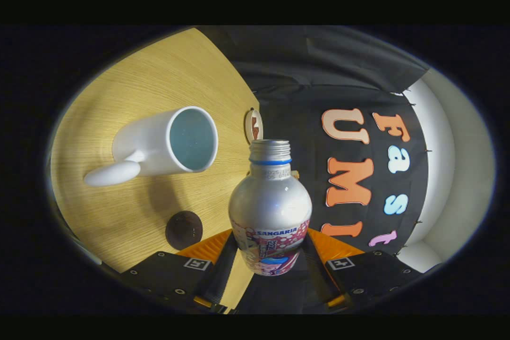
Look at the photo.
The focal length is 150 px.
The real-world width of the bottle is close to 6 cm.
The real-world distance between the white cup at [164, 144] and the dark round coaster at [184, 225] is approximately 22 cm.
In camera coordinates, the white cup has a depth of 10 cm.
The range from the camera to the dark round coaster is 25 cm.
The range from the camera to the bottle is 10 cm.
